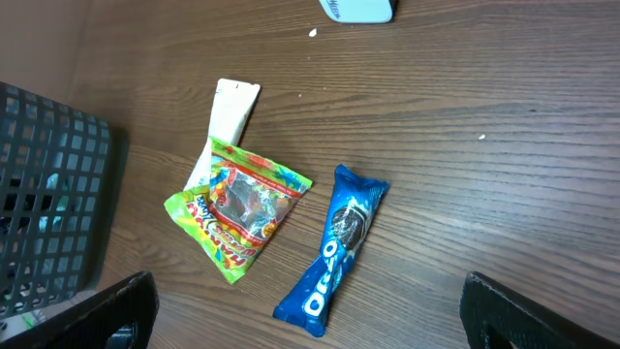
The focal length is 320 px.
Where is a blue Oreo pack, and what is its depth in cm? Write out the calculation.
Pixel: (302, 309)
Edge pixels: (297, 325), (362, 178)
Apparent size = √((362 - 297)² + (325 - 178)²) = 161 px
True size ≈ 17.4 cm
Depth = focal length × true size / apparent size = 320 × 17.4 / 161 = 34.6 cm
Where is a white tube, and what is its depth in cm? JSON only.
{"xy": [235, 92], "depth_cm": 47.1}
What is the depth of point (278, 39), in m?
0.466
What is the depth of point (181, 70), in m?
0.583
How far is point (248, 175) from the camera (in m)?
0.388
